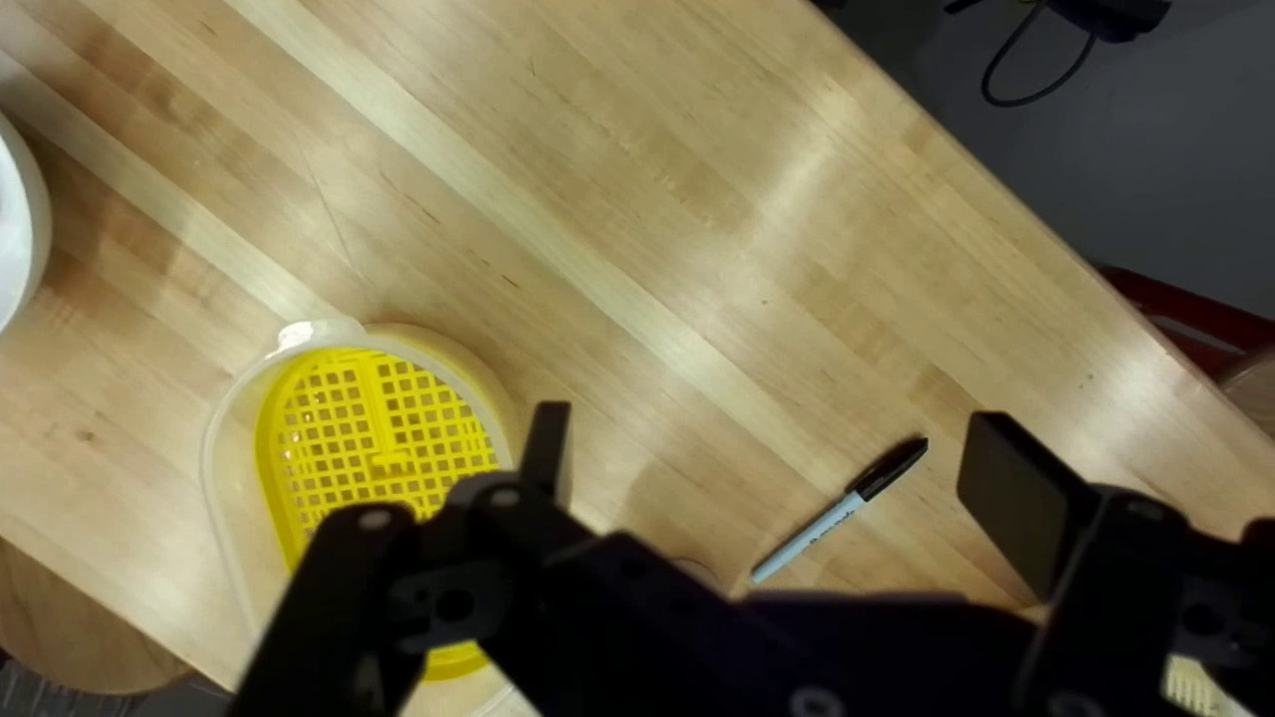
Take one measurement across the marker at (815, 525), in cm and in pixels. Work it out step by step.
Real size ≈ 14.1 cm
Edge pixels: (751, 577), (926, 438)
Apparent size = √((926 - 751)² + (577 - 438)²) = 223 px
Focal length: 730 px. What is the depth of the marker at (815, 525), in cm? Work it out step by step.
Depth = focal length × real size / apparent size = 730 × 14.1 / 223 = 46.2 cm
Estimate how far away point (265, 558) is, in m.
0.452
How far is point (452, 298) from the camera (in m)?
0.442
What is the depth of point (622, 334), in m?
0.443
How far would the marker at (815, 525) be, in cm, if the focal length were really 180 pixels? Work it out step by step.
Depth = focal length × real size / apparent size = 180 × 14.1 / 223 = 11.4 cm
